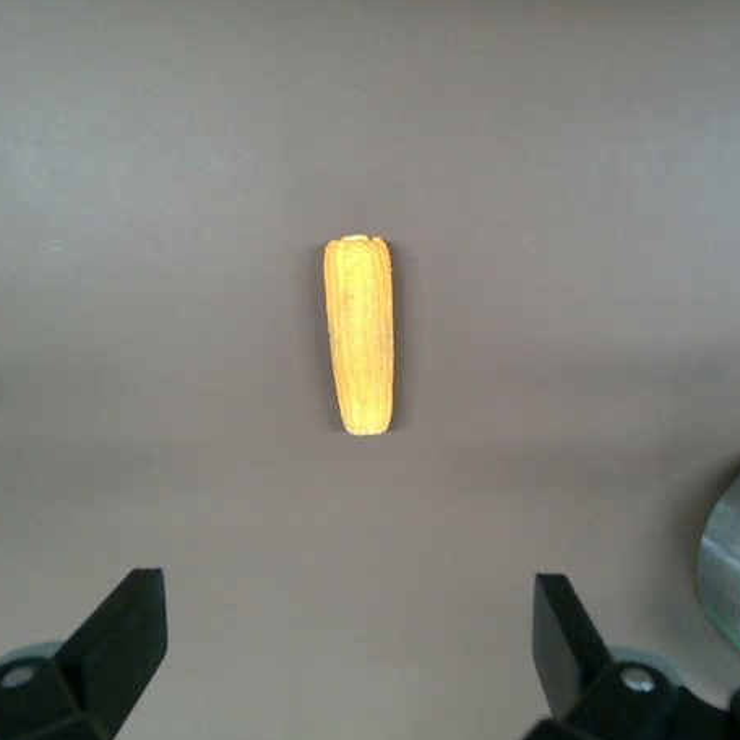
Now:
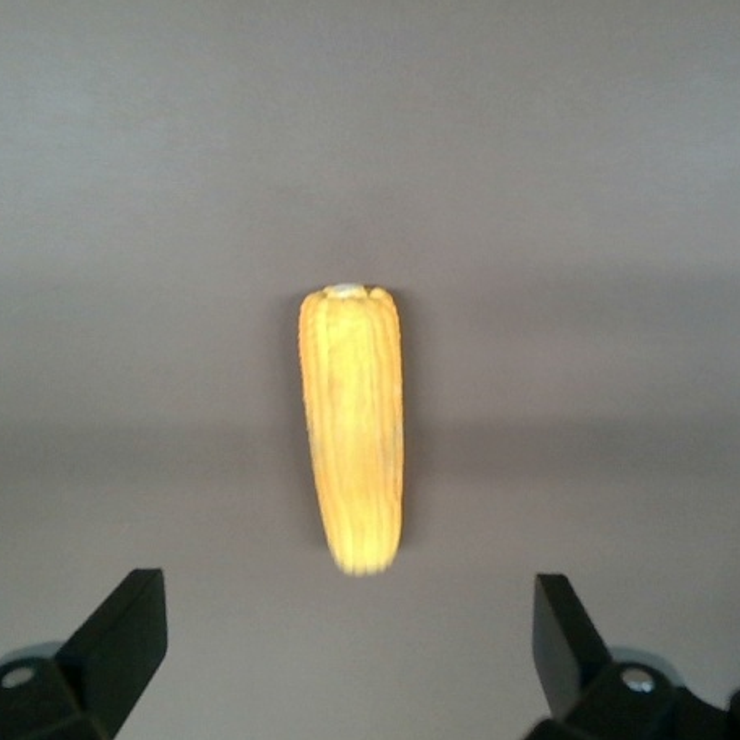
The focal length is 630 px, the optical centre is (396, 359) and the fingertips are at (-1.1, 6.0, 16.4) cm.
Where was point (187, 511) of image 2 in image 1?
[239, 401]
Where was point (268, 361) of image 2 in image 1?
[300, 291]
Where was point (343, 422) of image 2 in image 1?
[353, 323]
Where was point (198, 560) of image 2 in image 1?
[246, 437]
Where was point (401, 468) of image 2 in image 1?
[393, 359]
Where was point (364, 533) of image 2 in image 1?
[367, 402]
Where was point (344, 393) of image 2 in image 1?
[354, 303]
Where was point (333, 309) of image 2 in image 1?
[347, 246]
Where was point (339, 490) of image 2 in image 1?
[350, 371]
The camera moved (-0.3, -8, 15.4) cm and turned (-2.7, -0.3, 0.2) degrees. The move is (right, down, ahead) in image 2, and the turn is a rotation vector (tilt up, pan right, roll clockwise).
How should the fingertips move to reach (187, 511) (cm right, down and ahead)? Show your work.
Same point in image 1: (239, 401)
Lens distortion: small
Corrected for the turn = (239, 401) rotated by (2.7, 0.3, -0.2) degrees = (243, 372)
Disparity in y = 372 - 511 = -139 px
Pixels from centre = 372 - 359 = 13 px
Depth = (focal length · move down - pixels from centre · move ahead) / disparity = (630 · (-8) - 13 · 15.4) / (-139) = (-5040 - 200.2) / (-139) = -5240.2 / (-139) = 37.7 cm
Right of the camera = (x - centre x) · depth / focal length = (187 - 396) · 37.7 / 630 = -12.5 cm
Down from the camera = (y - centre y) · depth / focal length = (511 - 359) · 37.7 / 630 = 9.1 cm
Offset = (right, down, depth) - fingertips = (-12.5, 9.1, 37.7) - (-1.1, 6.0, 16.4) = (-11.4, 3.1, 21.3) cm
Between the fingers? no
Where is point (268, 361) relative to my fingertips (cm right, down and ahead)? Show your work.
Same point in image 1: (300, 291)
Lens distortion: small
Corrected for the turn = (300, 291) rotated by (2.7, 0.3, -0.2) degrees = (302, 261)
Disparity in y = 261 - 361 = -100 px
Pixels from centre = 261 - 359 = -98 px
Depth = (focal length · move down - pixels from centre · move ahead) / disparity = (630 · (-8) - (-98) · 15.4) / (-100) = (-5040 - (-1509.2)) / (-100) = -3530.8 / (-100) = 35.3 cm
Right of the camera = (x - centre x) · depth / focal length = (268 - 396) · 35.3 / 630 = -7.2 cm
Down from the camera = (y - centre y) · depth / focal length = (361 - 359) · 35.3 / 630 = 0.1 cm
Offset = (right, down, depth) - fingertips = (-7.2, 0.1, 35.3) - (-1.1, 6.0, 16.4) = (-6.1, -5.9, 18.9) cm
Between the fingers? no
